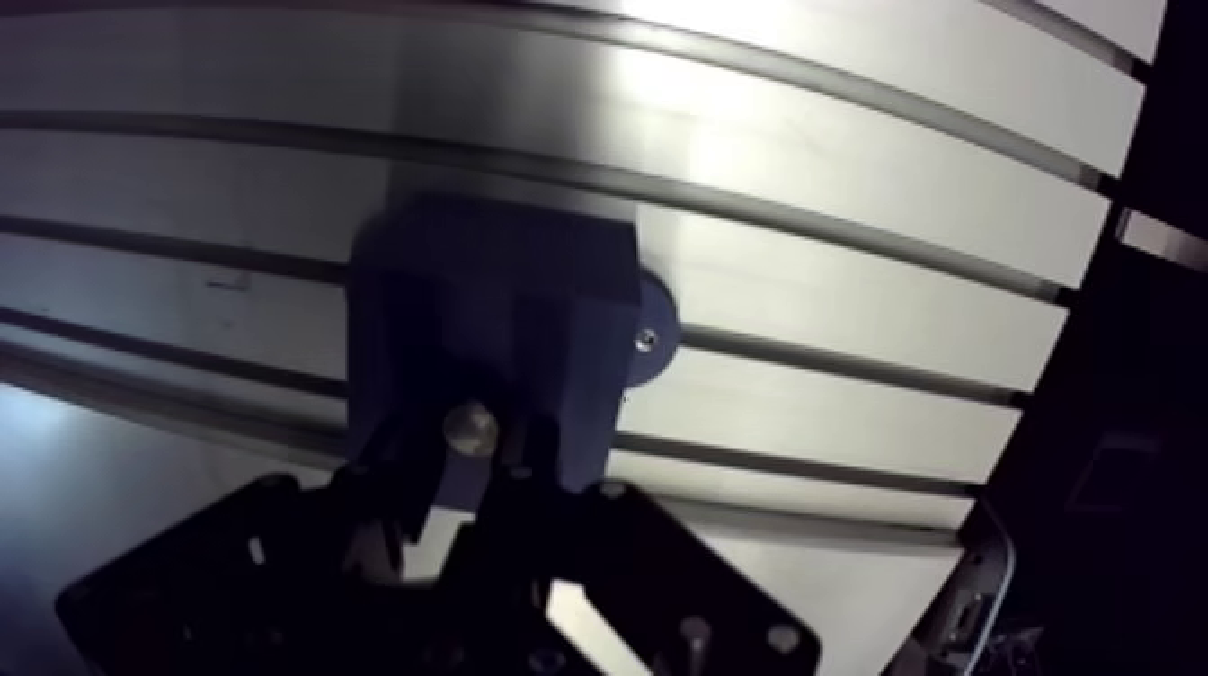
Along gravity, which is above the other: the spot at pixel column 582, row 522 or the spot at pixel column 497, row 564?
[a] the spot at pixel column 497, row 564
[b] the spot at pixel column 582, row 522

a

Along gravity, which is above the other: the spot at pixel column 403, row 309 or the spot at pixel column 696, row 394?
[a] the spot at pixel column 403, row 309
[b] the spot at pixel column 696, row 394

a

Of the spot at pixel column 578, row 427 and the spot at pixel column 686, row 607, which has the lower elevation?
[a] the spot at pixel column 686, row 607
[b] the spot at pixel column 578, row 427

b

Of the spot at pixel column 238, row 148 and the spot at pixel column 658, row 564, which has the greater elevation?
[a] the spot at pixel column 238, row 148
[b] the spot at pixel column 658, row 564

b

